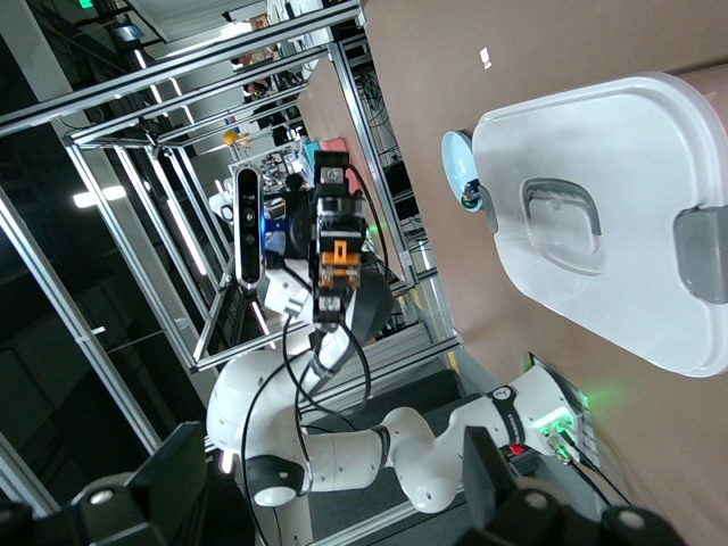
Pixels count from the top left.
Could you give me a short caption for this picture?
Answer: A white robot arm stands beside a brown work surface inside a metal-framed workspace.
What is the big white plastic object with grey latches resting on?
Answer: It is resting on the brown tabletop.
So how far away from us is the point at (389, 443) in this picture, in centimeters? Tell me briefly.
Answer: 90.1 cm, roughly.
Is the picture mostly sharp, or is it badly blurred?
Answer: Mostly sharp
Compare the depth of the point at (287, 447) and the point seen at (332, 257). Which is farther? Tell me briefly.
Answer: The point at (287, 447) is further.
